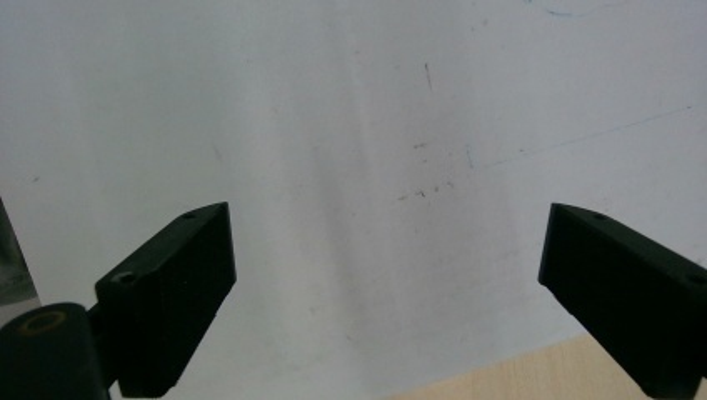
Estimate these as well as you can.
Along the camera's viewing axis, the spot at 179,182 is 195 mm out.
Of the spot at 224,100 and the spot at 551,304, the one sitting further away is the spot at 551,304.
In camera coordinates, the spot at 167,259 has a depth of 68 mm.
Measured from the camera, the spot at 254,275 is 204 mm away.
From the lens, the spot at 155,154 is about 193 mm away.
